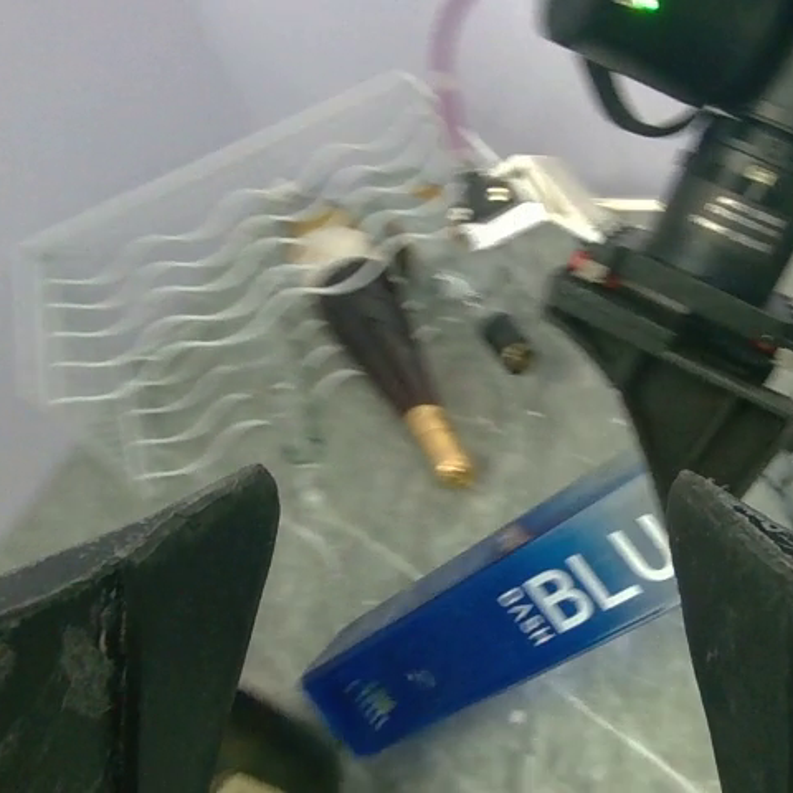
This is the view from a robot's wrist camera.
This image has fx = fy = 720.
[request] Is the tool tip left of the bottle at x=379, y=331? (Y/N)
[reply] N
[request] Along the approach vector, what's the offset from the TCP to the bottle at x=379, y=331 in centimetres?
[reply] 33.0 centimetres
